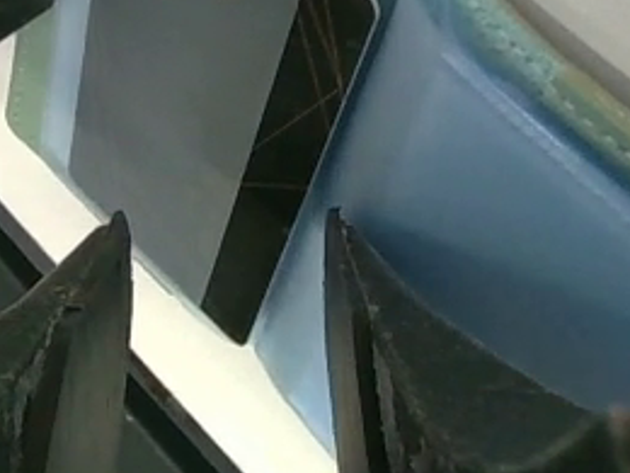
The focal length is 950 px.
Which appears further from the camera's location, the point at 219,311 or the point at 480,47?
the point at 219,311

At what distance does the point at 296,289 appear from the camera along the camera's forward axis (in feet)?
0.551

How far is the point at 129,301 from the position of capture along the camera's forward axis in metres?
0.147

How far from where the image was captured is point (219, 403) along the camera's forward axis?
0.233 metres

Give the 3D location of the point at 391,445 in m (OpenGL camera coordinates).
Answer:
(0.006, -0.017, -0.082)

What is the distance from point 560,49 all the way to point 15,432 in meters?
0.077

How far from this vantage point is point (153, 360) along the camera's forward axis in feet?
0.821

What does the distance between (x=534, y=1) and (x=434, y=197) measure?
3.0 centimetres

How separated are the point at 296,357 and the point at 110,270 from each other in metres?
0.059

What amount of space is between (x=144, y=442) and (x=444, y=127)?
0.192m

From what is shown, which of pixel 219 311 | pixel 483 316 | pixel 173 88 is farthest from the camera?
pixel 219 311

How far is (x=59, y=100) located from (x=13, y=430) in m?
0.122

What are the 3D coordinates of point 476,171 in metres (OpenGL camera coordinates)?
(0.021, 0.009, -0.124)

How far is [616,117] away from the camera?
11.0 cm

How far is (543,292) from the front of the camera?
0.413 feet

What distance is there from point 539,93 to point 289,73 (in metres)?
0.042

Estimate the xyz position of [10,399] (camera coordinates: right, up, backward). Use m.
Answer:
(-0.027, -0.014, -0.084)

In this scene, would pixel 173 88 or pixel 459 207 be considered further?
pixel 173 88

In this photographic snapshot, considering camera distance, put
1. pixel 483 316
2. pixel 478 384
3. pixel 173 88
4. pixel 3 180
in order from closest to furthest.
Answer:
pixel 478 384
pixel 483 316
pixel 173 88
pixel 3 180

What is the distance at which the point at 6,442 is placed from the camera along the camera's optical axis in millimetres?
79

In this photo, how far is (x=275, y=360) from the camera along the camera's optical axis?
183 mm

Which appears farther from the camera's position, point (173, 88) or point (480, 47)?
point (173, 88)

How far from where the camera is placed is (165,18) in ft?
0.507
